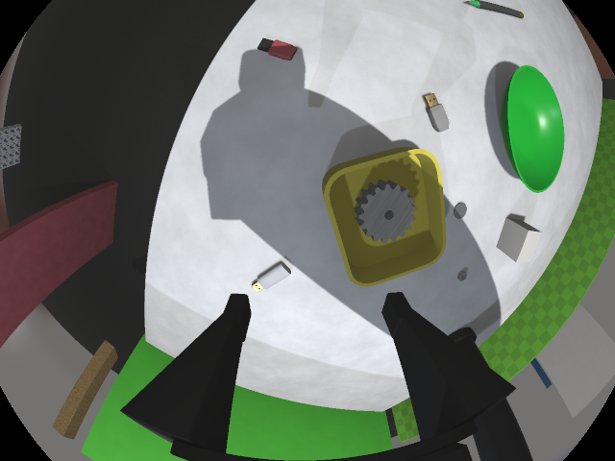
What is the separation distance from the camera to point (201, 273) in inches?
9.37

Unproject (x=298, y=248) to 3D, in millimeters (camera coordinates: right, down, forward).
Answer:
(-9, 18, 222)

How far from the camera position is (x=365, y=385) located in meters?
0.354

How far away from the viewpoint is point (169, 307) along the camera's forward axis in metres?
0.268

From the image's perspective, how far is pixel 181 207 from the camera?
20.4cm

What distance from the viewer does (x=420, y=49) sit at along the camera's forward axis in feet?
0.446

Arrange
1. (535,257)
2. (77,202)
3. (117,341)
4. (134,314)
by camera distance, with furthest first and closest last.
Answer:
(117,341)
(134,314)
(77,202)
(535,257)

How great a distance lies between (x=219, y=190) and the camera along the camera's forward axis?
198mm

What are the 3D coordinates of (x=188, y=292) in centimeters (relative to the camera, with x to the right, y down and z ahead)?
(-16.1, 8.4, 25.2)

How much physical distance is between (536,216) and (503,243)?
0.107m

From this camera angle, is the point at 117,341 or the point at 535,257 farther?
the point at 117,341

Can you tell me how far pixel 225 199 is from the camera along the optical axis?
201mm

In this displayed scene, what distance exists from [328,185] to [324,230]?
0.061 m

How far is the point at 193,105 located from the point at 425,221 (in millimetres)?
265

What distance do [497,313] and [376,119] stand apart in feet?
1.398

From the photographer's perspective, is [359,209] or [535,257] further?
[535,257]

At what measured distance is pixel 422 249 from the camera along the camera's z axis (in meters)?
0.214
